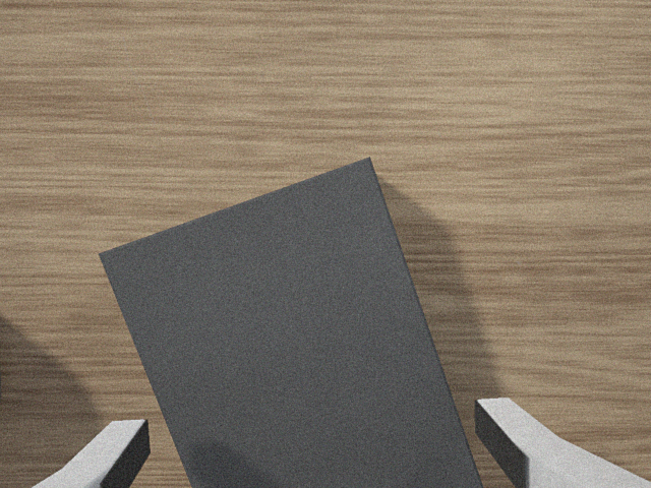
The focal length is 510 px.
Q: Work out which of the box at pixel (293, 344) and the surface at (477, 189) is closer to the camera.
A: The box at pixel (293, 344).
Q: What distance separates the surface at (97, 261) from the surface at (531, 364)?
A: Around 150 millimetres.
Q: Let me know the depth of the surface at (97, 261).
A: Around 169 millimetres.
